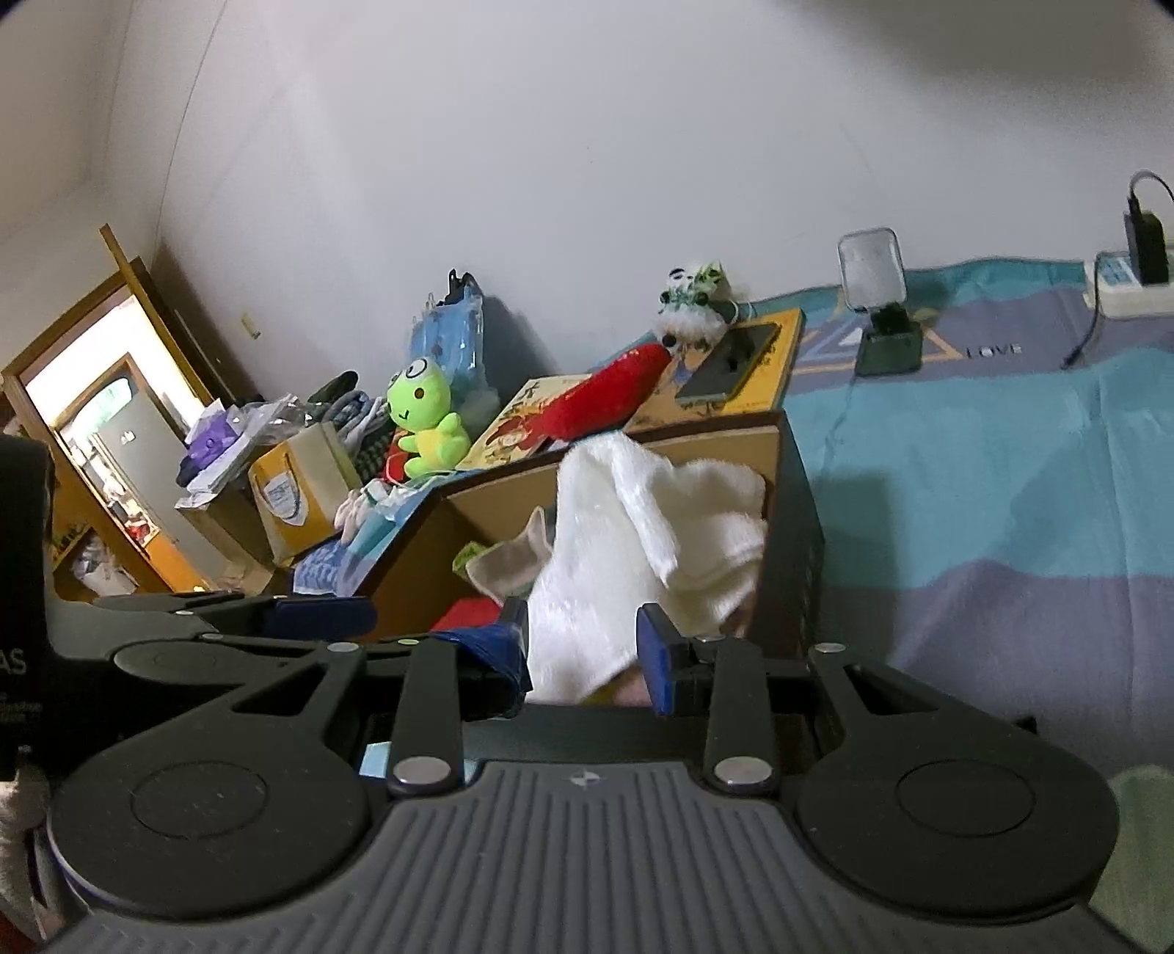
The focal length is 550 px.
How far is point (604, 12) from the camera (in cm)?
47.7
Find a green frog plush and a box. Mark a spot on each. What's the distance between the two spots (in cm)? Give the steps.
Green frog plush: pixel (417, 395), depth ≈ 78.1 cm
Box: pixel (303, 478), depth ≈ 83.8 cm
Difference in the image plane ≈ 26.1 cm
Depth difference = 83.8 − 78.1 = 5.7 cm
Distance = √(difference in the image plane² + depth difference²) = √(26.1² + 5.7²) = 26.7 cm
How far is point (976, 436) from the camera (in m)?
0.34
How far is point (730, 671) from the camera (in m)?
0.08
